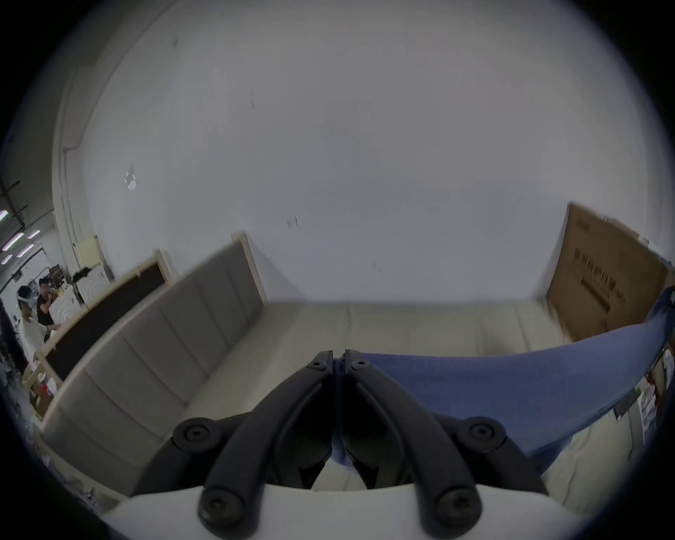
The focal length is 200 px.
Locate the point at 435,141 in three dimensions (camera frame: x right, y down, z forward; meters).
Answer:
(0.333, -0.442, 0.535)

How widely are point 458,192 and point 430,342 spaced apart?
1.786 feet

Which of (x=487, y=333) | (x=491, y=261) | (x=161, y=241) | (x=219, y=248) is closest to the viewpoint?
(x=487, y=333)

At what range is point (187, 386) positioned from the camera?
18.82 inches

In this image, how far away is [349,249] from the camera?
80.3 centimetres

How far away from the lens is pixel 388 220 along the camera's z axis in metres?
0.71

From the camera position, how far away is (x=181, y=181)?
0.80 meters

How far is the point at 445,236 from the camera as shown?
0.69m

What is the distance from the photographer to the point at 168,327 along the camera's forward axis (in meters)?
0.46

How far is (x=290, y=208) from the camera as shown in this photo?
0.77 meters

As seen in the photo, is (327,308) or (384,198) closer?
(384,198)

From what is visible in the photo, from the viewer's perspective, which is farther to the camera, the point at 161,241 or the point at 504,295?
the point at 161,241

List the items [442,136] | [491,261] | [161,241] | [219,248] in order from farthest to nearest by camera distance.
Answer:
[161,241] > [219,248] > [491,261] > [442,136]

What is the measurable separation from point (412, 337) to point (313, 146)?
779mm

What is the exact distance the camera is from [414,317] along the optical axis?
2.457ft

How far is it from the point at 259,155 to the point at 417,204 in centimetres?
64.2

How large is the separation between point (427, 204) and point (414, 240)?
0.482ft

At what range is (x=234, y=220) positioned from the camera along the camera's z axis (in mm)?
851

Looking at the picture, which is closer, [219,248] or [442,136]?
[442,136]

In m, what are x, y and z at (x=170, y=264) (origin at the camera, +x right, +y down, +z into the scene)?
(-1.234, -0.045, 1.143)

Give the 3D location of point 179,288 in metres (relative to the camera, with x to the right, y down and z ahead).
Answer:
(-0.517, 0.058, 0.518)

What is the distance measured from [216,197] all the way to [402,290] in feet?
3.18

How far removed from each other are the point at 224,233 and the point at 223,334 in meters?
0.51
